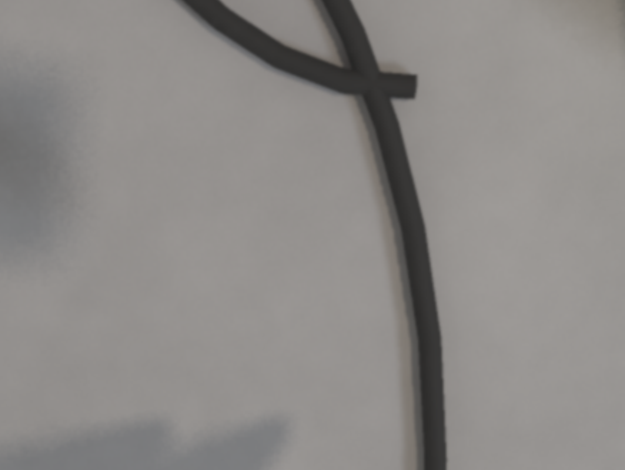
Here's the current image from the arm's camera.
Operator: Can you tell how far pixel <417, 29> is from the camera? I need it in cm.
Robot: It's about 17.5 cm away.
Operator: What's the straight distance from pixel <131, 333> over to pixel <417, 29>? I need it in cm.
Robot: Best guess: 11.2 cm.
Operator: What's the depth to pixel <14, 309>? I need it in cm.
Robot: Close to 19.6 cm.
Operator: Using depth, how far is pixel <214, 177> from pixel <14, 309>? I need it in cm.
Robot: Straight line: 6.8 cm.
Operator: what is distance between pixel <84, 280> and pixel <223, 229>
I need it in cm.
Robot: Around 4.1 cm, point to point.
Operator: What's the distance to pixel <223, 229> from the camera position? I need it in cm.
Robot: Somewhere near 18.9 cm.
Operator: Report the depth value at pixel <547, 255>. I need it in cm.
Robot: It's about 18.9 cm away.
